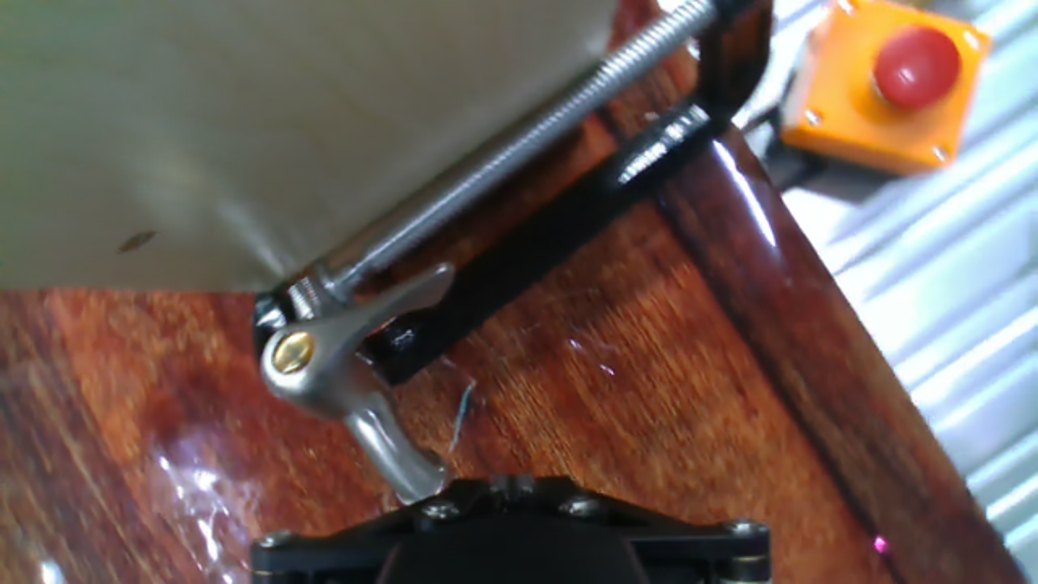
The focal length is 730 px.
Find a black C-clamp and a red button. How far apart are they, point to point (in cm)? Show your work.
Black C-clamp: at (536, 221), depth ≈ 38.8 cm
Red button: at (884, 73), depth ≈ 34.8 cm
Gap in the image plane ≈ 17.7 cm
Depth gap = 38.8 − 34.8 = 4.0 cm
Total distance = √(gap in the image plane² + depth gap²) = √(17.7² + 4.0²) = 18.1 cm
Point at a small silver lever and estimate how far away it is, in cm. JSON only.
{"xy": [349, 390], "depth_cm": 25.4}
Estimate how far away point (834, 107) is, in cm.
36.5
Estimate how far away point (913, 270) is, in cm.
42.4
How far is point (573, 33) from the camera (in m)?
0.25
